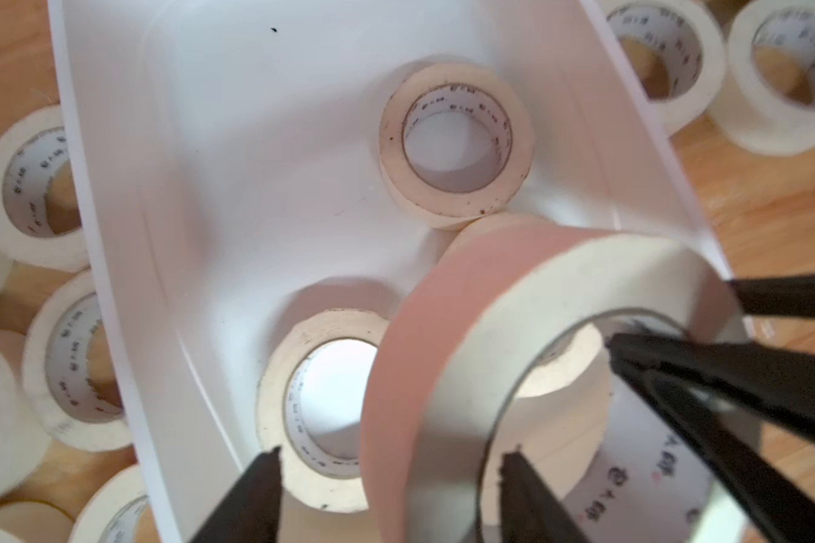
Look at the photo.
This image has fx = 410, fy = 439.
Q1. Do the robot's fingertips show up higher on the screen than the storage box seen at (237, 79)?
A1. No.

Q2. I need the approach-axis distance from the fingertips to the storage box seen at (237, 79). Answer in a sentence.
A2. The storage box seen at (237, 79) is 0.305 meters ahead.

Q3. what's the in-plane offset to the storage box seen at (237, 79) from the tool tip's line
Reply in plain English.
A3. 0.124 meters left and 0.047 meters up in the end effector's frame.

